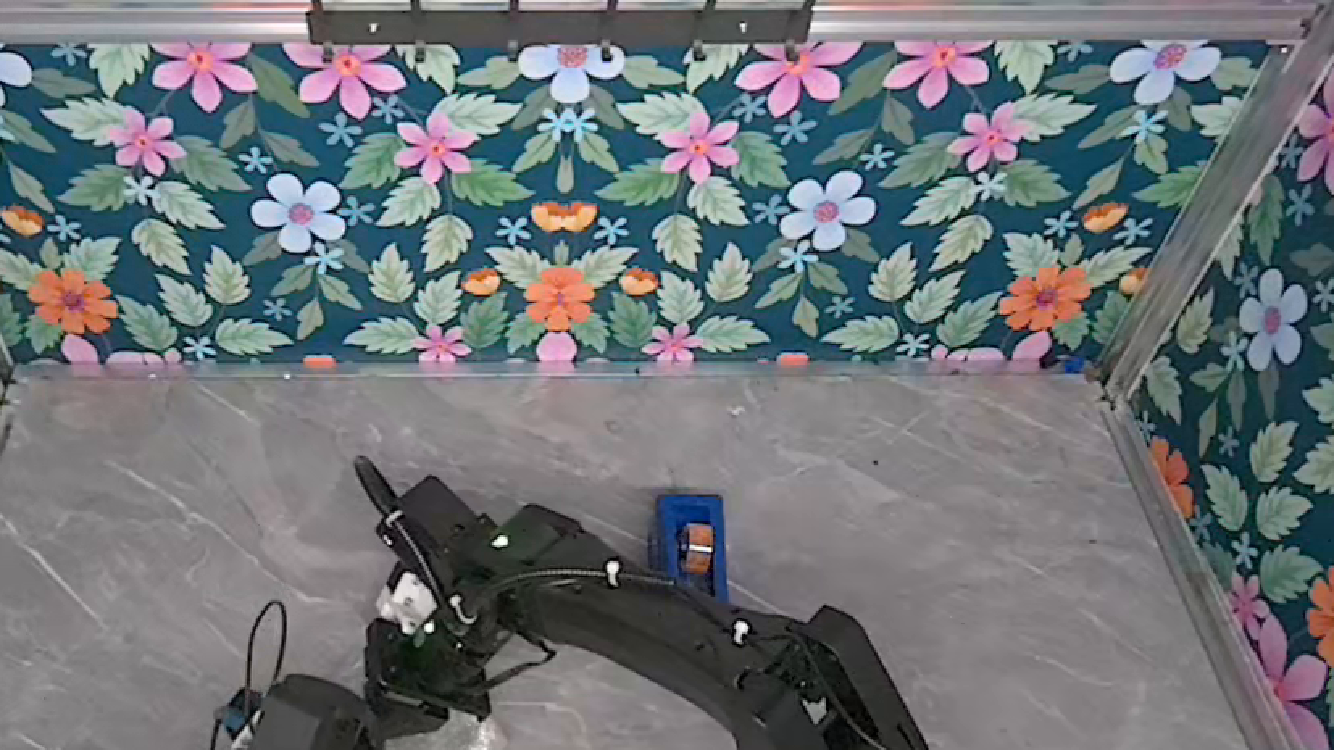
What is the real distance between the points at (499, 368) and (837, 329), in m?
0.357
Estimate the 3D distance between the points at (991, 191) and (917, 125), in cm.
11.6
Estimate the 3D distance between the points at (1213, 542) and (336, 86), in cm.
92.6
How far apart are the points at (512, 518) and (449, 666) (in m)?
0.136
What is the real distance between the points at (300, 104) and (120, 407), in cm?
37.6
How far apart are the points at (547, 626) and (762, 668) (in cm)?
15.2
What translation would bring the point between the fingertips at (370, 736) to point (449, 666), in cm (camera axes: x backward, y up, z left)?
9.1, 7.1, -6.8
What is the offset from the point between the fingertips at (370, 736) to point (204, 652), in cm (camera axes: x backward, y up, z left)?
-6.4, 5.9, 15.1
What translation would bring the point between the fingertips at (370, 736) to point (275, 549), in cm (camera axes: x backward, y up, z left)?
-13.0, 14.4, 10.2
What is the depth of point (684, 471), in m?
1.146
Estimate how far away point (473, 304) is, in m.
1.207
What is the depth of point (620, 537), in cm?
109.8
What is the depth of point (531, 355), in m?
1.260
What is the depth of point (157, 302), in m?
1.193
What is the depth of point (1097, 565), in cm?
108.5
